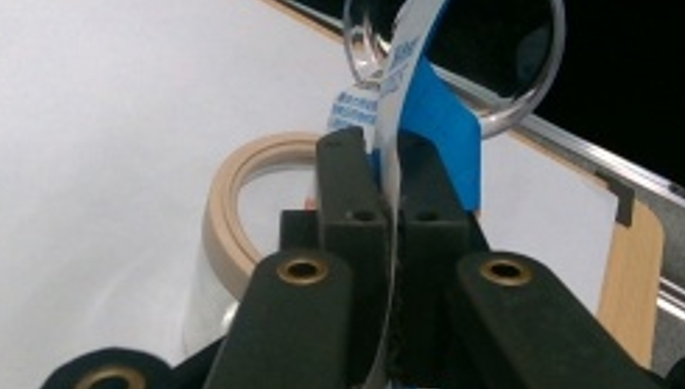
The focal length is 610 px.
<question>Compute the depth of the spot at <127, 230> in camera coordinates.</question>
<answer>Approx. 29.7 cm.</answer>
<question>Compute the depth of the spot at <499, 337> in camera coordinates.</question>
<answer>Approx. 6.6 cm.</answer>
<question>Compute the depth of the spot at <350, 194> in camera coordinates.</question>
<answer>Approx. 9.5 cm.</answer>
